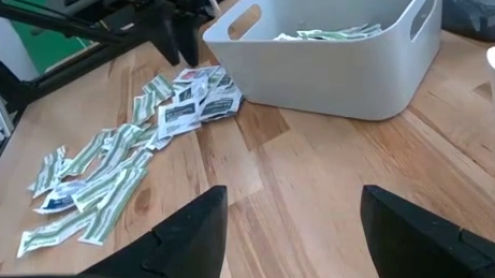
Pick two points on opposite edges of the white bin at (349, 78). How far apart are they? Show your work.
Actual span: about 19.5 cm
Edges: (222, 64), (440, 28)
Apparent span = sqrt((440 - 222)^2 + (64 - 28)^2) = 221 px
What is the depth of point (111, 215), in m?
0.327
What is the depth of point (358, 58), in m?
0.239
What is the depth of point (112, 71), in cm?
62.6
